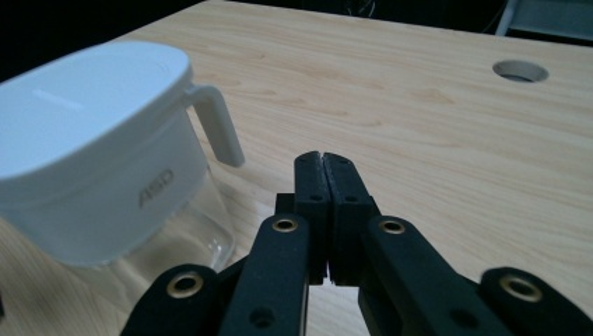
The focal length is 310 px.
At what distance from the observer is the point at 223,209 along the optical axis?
0.210 meters

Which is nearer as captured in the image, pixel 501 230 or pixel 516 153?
pixel 501 230

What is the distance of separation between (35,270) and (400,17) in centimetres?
177.0

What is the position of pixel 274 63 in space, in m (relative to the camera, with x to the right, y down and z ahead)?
(-0.026, -0.128, 0.374)

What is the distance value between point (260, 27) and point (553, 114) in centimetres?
38.5

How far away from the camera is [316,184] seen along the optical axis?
0.090 m

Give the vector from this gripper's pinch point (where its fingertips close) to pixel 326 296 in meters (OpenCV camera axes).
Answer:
(0.008, 0.064, 0.055)

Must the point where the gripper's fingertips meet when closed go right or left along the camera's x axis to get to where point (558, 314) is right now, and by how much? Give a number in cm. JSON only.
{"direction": "right", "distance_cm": 3.5}

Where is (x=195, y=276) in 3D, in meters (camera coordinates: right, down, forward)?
(-0.020, 0.022, 0.060)

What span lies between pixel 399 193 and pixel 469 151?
0.243 ft

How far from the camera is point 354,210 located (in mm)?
78

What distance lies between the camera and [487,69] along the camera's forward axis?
324 millimetres

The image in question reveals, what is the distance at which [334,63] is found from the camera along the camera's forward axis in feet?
1.182

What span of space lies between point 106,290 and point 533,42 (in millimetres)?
487

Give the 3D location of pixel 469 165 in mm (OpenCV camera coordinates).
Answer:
(130, -1, 227)

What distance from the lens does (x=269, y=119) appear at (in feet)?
0.952

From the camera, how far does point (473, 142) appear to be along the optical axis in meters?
0.245

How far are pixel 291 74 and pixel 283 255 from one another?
31.5 centimetres

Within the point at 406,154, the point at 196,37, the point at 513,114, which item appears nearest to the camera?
the point at 406,154

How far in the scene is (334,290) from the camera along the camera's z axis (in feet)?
0.555

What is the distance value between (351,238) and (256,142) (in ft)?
0.655

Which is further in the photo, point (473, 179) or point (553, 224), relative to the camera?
point (473, 179)

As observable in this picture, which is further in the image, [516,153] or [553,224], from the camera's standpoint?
[516,153]

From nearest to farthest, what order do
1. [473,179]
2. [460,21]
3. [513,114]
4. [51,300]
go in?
[51,300] → [473,179] → [513,114] → [460,21]

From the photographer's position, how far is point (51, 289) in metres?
0.184

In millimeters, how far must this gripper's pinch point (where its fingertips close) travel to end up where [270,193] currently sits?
116

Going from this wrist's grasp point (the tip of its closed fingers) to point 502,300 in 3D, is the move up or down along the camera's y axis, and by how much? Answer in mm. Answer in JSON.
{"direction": "down", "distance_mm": 17}
